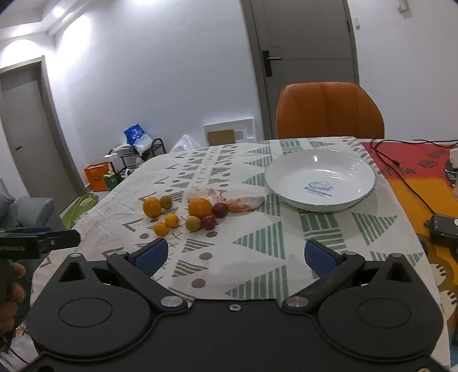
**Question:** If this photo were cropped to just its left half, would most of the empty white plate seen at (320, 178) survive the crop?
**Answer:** no

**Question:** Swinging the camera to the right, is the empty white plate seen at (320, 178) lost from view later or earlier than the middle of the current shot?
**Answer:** later

